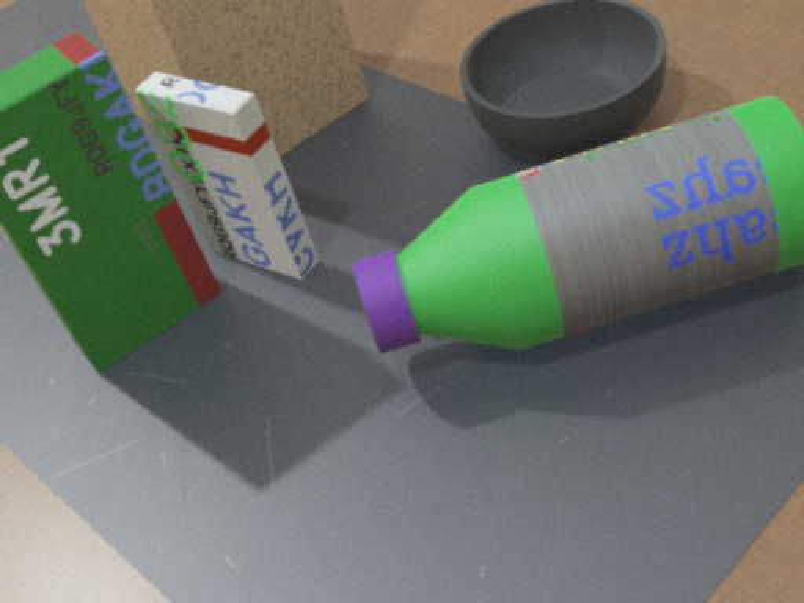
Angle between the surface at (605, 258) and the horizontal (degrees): 61
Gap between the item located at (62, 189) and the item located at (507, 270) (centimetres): 6.8
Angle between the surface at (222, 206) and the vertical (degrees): 0
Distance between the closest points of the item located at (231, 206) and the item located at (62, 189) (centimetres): 0.9
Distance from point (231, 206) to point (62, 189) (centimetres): 6.4
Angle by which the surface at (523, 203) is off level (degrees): 9
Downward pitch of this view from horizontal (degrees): 43
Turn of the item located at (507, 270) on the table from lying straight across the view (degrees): 11
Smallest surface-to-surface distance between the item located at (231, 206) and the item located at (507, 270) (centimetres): 4.3
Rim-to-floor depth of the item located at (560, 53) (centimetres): 2.6
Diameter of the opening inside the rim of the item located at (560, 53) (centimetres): 7.1
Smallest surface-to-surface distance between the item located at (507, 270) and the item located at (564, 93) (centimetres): 3.3
